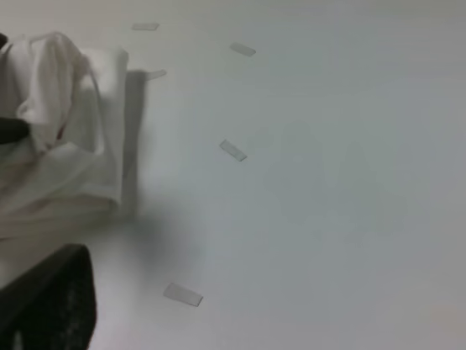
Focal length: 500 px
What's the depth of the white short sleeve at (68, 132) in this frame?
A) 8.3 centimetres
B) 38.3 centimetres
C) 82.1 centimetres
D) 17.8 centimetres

B

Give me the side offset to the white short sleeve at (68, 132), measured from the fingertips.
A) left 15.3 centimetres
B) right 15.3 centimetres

A

